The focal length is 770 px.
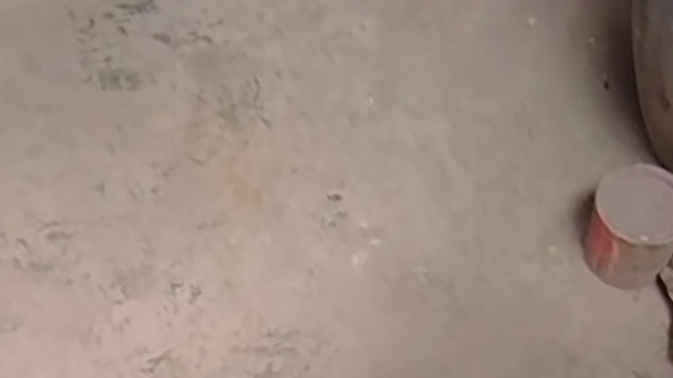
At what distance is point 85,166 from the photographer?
103.3 cm

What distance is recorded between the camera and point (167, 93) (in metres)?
1.103

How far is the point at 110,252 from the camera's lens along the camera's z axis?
0.976 meters

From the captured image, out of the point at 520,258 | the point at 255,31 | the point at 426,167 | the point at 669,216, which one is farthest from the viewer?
the point at 255,31

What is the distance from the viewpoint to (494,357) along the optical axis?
2.763 ft

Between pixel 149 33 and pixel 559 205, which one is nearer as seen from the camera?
pixel 559 205

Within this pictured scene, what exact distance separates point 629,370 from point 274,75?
0.617m

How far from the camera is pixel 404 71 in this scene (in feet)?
3.524

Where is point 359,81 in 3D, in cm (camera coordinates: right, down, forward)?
(3.2, -14.8, 107.4)

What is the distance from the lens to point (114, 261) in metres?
0.971

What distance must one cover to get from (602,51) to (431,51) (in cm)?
23.5

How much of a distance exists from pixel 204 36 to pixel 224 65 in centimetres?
5.4

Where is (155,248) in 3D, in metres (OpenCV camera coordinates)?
(-0.224, 0.075, 0.976)

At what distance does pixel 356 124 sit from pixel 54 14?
1.637ft

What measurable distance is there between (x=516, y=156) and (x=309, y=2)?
0.409m

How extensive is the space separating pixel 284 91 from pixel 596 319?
20.44 inches

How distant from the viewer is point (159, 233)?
98.5 centimetres

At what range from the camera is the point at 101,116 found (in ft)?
3.541

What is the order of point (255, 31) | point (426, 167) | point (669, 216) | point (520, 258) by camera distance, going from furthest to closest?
point (255, 31)
point (426, 167)
point (520, 258)
point (669, 216)

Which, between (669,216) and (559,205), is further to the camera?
(559,205)

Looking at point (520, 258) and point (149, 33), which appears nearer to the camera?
point (520, 258)

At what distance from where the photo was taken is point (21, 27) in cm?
118.0

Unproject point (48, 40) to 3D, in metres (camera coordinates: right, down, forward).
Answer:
(-0.414, -0.214, 1.161)
